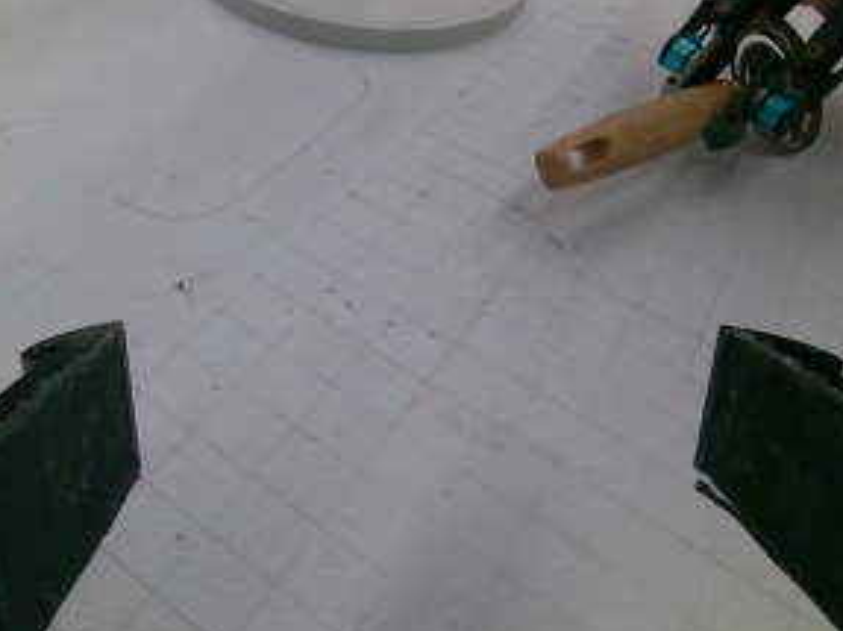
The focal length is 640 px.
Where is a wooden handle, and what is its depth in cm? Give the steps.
Pixel: (644, 133)
Endpoints: (629, 108), (650, 160)
Size in the image = sqrt((650 - 629)**2 + (160 - 108)**2) = 56 px
Physical size ~ 2.3 cm
Distance from the camera = focal length * physical size / size in the image = 640 * 2.3 / 56 = 26.3 cm
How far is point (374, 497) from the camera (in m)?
0.18
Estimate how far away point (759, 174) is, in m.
0.30
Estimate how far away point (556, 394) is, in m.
0.21
